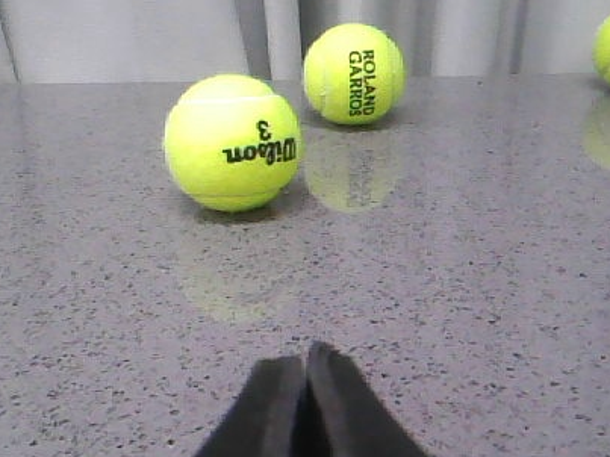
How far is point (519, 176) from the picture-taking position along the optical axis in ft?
1.391

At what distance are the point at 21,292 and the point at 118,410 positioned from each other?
0.324ft

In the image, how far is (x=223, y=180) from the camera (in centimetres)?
35.3

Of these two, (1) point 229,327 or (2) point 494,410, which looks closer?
(2) point 494,410

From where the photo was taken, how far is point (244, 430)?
92 millimetres

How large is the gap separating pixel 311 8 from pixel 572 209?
1.118 feet

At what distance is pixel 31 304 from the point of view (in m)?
0.304

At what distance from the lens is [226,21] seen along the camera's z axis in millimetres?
628

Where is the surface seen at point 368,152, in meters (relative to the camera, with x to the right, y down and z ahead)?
(0.040, -0.049, 0.471)

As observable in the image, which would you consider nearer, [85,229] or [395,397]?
[395,397]

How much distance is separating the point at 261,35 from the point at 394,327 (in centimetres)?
42.5

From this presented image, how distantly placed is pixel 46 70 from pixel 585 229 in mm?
477

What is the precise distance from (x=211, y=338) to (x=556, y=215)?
0.633 feet

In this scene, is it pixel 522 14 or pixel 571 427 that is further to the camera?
pixel 522 14

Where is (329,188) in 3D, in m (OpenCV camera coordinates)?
(0.014, -0.022, 0.414)

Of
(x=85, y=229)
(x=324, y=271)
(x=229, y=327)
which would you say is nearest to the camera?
(x=229, y=327)

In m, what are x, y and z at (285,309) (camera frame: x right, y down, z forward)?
(-0.008, 0.032, 0.297)

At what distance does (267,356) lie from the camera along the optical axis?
10.45 inches

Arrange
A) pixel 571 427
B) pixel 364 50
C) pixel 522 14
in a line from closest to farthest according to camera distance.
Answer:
pixel 571 427 → pixel 364 50 → pixel 522 14

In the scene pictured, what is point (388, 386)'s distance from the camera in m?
0.250

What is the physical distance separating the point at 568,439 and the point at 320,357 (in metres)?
0.138

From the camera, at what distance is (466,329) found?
280mm

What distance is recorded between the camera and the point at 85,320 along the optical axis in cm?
29.3
